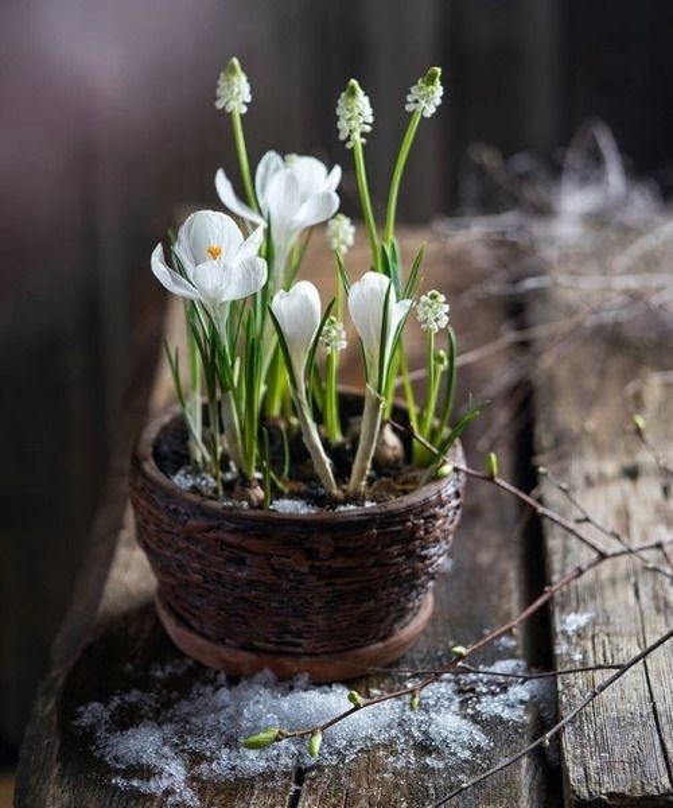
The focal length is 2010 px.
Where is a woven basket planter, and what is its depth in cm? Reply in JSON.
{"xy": [290, 573], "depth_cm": 99.9}
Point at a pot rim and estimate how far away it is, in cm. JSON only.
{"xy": [276, 515], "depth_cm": 98.8}
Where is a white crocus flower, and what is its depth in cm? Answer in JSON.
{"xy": [298, 348], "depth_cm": 98.8}
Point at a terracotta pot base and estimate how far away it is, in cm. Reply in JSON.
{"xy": [294, 661], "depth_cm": 104.6}
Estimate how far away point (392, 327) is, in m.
0.985
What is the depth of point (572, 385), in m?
1.393
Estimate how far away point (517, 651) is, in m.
1.094
